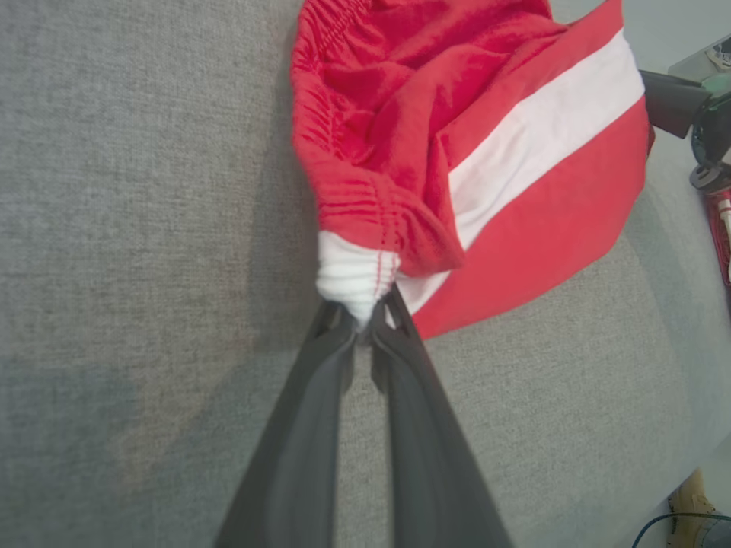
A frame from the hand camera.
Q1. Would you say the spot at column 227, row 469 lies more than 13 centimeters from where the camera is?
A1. no

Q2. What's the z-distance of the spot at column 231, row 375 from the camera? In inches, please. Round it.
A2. 4 inches

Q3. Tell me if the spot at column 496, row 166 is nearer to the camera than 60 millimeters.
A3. no

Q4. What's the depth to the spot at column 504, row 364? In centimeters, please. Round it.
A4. 17 centimeters

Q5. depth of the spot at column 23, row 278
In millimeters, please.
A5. 86 millimeters

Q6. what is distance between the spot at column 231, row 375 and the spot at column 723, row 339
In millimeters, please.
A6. 455 millimeters

